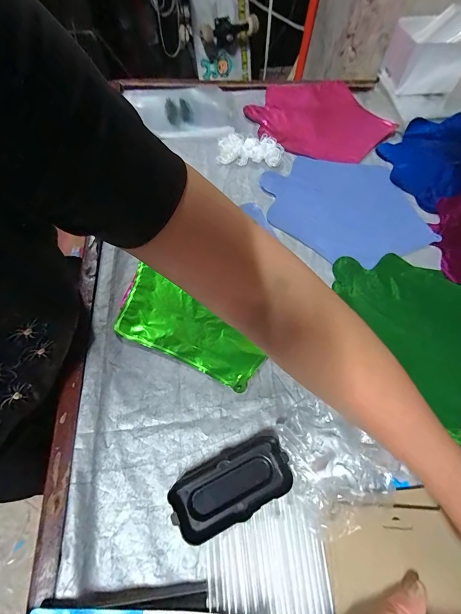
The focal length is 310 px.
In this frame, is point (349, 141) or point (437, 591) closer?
point (437, 591)

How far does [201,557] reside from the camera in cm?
27.4

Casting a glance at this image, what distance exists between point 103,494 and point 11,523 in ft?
2.767

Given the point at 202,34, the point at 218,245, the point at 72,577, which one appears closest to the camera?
the point at 218,245

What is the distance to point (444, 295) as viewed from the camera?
0.409 m

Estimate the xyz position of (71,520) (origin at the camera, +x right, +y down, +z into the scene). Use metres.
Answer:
(-0.138, 0.187, 0.271)

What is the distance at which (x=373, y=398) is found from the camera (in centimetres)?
22.8

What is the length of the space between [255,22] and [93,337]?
1074 mm

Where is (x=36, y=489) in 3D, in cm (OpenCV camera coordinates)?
(-28.2, 26.6, 45.2)

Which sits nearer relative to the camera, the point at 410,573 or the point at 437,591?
the point at 410,573

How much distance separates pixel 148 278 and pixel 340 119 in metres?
0.477

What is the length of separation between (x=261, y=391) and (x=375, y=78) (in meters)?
0.648

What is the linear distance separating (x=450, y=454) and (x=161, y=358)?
0.276 metres

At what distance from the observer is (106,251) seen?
0.408 meters

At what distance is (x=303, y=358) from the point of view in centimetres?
24.7

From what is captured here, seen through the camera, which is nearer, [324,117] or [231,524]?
[231,524]

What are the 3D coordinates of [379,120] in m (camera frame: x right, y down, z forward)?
(0.276, -0.345, 0.574)

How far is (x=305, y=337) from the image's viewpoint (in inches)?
9.34

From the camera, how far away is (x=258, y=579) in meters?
0.263

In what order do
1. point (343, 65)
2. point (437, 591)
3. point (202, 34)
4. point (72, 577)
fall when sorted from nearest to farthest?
point (72, 577) → point (437, 591) → point (343, 65) → point (202, 34)

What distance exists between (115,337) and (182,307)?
8.6 centimetres

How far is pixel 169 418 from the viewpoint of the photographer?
12.89 inches

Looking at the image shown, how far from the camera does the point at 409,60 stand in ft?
1.821
